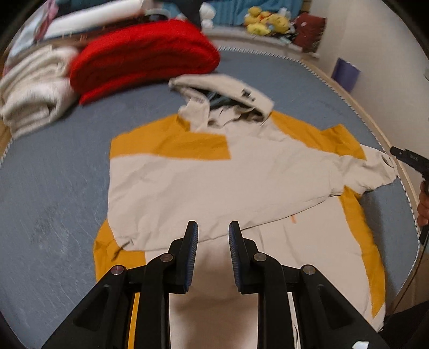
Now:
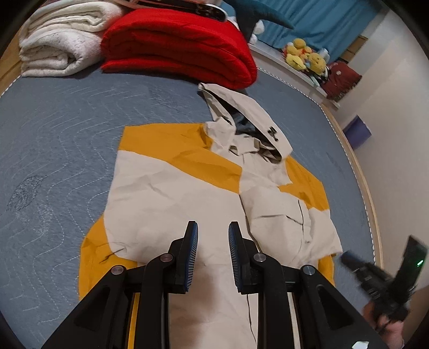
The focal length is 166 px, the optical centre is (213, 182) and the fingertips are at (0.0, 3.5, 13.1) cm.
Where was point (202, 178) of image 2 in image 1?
[188, 157]
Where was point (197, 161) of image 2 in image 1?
[179, 144]
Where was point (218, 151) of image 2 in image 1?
[197, 129]
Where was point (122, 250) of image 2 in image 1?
[129, 243]
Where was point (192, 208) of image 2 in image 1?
[186, 186]
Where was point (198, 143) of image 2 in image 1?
[177, 130]
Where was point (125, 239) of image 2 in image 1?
[129, 231]
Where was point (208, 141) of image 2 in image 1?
[186, 125]
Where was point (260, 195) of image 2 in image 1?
[255, 155]
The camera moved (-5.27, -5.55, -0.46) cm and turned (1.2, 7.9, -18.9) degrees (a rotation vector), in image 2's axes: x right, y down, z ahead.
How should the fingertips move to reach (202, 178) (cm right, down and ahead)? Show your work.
Same point in image 1: (188, 157)
Lens distortion: small
With the camera's turn undone = (188, 157) rotated by (-1.2, -7.9, 18.9) degrees = (174, 149)
Parallax in y = 149 − 178 = -29 px
Pixels from centre = 149 − 182 = -33 px
Depth = (focal length × move down − pixels from centre × move ahead) ÷ parallax = (166 × (-5.55) − (-33) × (-0.46)) ÷ (-29) = (-921.3 − 15.18) ÷ (-29) = -936.48 ÷ (-29) = 32.3 cm
Right of the camera = (x − centre x) × depth ÷ focal length = (202 − 213) × 32.3 ÷ 166 = -2.1 cm
Down from the camera = (y − centre y) × depth ÷ focal length = (178 − 182) × 32.3 ÷ 166 = -0.8 cm
Offset = (right, down, depth) − fingertips = (-2.1, -0.8, 32.3) − (0.0, 3.5, 13.1) = (-2.1, -4.3, 19.2) cm
Would the fingertips close on that exact spot? no
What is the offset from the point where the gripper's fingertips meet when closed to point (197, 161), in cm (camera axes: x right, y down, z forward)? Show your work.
Same point in image 1: (179, 144)
Lens distortion: small
With the camera's turn undone = (179, 144) rotated by (-1.2, -7.9, 18.9) degrees = (169, 133)
Parallax in x = 169 − 197 = -28 px
Pixels from centre = 169 − 213 = -44 px
Depth = (focal length × move right − pixels from centre × move ahead) ÷ parallax = (166 × (-5.27) − (-44) × (-0.46)) ÷ (-28) = (-874.82 − 20.24) ÷ (-28) = -895.06 ÷ (-28) = 32.0 cm
Right of the camera = (x − centre x) × depth ÷ focal length = (197 − 213) × 32.0 ÷ 166 = -3.1 cm
Down from the camera = (y − centre y) × depth ÷ focal length = (161 − 182) × 32.0 ÷ 166 = -4.0 cm
Offset = (right, down, depth) − fingertips = (-3.1, -4.0, 32.0) − (0.0, 3.5, 13.1) = (-3.1, -7.5, 18.9) cm
Would the fingertips close on that exact spot? no
